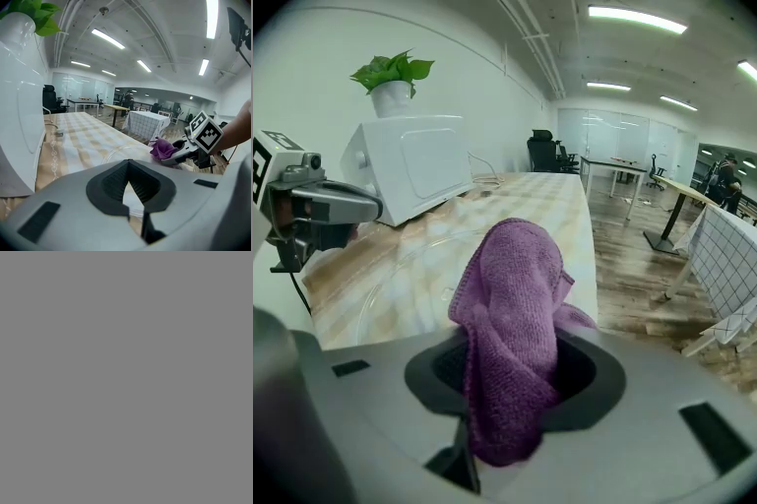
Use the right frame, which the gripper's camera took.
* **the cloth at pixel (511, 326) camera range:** 6.8 cm
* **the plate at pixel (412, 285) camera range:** 17.6 cm
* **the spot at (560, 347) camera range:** 6.7 cm
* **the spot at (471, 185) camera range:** 48.7 cm
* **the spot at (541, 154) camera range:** 179.5 cm
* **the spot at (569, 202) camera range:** 36.2 cm
